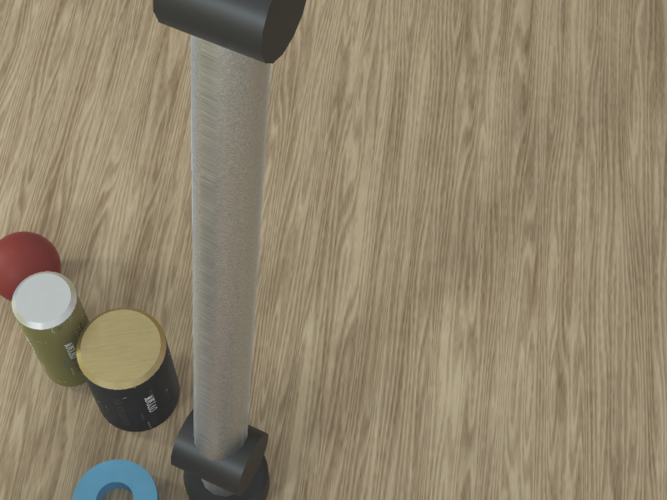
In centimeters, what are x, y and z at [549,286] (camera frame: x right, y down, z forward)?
(20.5, 3.4, 112.1)

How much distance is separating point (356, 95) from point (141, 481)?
45.9 centimetres

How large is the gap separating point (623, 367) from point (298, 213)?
34.0 centimetres

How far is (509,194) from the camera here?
116.9cm

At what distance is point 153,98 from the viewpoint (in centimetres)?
122.2

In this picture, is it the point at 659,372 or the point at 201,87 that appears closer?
the point at 201,87

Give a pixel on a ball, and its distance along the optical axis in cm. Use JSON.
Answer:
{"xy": [24, 259], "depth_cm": 105.9}

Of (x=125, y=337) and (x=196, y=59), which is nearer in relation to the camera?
(x=196, y=59)

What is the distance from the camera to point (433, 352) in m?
1.088

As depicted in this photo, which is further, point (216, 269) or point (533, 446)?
point (533, 446)

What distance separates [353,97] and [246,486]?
1.485 feet

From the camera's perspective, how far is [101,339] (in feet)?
3.191

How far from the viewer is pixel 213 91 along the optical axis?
0.611 metres

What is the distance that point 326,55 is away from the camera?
49.18 inches

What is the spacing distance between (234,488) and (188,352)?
0.197 metres

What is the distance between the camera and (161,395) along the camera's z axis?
100.4cm

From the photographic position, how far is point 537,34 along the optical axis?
126.4 cm

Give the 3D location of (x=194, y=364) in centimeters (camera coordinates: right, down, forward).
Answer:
(-9.8, 8.1, 83.2)
